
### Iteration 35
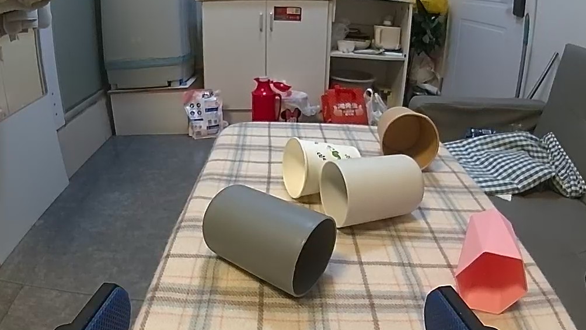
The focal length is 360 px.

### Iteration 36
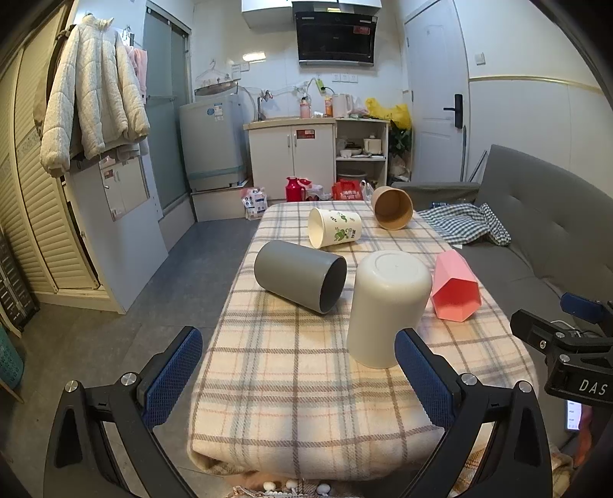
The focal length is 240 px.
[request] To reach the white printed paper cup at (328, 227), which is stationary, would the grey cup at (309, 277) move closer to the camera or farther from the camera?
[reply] Farther

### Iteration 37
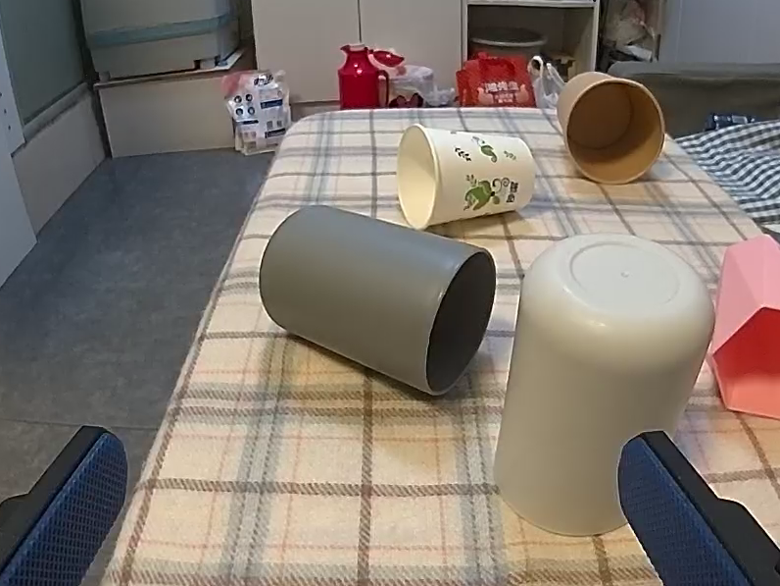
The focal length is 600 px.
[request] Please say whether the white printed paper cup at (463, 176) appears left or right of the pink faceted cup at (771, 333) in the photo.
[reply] Left
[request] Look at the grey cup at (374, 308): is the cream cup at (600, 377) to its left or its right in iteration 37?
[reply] Right
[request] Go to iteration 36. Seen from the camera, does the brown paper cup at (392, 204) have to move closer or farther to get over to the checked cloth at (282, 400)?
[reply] Closer
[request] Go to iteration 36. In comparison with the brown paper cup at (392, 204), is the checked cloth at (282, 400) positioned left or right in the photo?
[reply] Left
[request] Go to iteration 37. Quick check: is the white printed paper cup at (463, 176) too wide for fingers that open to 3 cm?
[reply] Yes
